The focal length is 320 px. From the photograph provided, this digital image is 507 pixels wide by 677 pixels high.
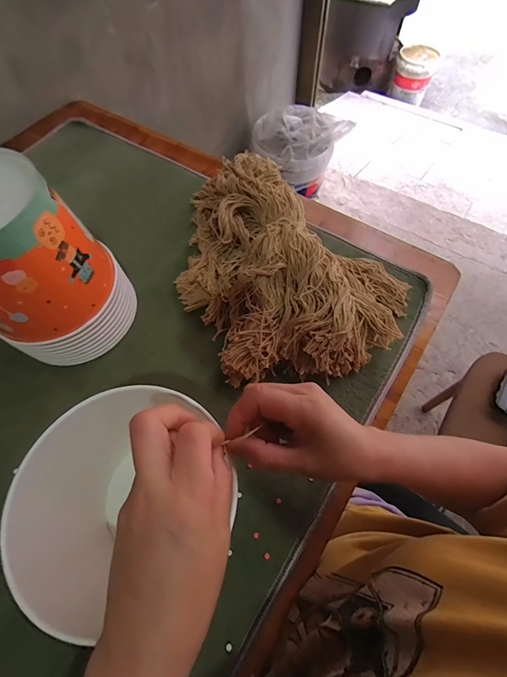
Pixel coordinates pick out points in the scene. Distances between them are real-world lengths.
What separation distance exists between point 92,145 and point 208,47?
1.987ft

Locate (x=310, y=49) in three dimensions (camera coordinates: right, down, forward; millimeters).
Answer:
(213, -1076, 1204)

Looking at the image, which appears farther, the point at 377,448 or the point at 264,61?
the point at 264,61

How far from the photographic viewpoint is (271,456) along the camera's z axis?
23.4cm

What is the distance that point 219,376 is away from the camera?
41.3 cm

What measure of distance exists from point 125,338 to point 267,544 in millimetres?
304

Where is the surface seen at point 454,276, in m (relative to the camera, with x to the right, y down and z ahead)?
(0.300, -0.093, 0.481)

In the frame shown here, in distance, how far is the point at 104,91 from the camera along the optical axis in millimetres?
750

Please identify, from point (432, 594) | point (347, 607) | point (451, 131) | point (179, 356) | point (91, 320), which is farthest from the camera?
point (451, 131)

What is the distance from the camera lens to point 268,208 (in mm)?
419

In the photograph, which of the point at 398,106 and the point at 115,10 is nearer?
the point at 115,10

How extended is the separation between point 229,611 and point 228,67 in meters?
1.350

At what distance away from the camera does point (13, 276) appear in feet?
0.963

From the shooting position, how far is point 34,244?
291 millimetres

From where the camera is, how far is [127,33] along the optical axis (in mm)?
740

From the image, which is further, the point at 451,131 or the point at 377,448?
the point at 451,131

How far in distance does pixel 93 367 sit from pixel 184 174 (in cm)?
37.2

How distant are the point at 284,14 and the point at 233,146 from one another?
419 millimetres

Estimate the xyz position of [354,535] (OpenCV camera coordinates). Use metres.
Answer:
(0.114, 0.224, 0.367)

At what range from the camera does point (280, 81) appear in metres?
1.226

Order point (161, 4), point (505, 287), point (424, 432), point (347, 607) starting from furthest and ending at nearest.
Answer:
point (505, 287)
point (424, 432)
point (161, 4)
point (347, 607)

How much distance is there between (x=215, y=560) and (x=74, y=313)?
11.45 inches

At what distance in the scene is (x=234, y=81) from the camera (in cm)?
109.0
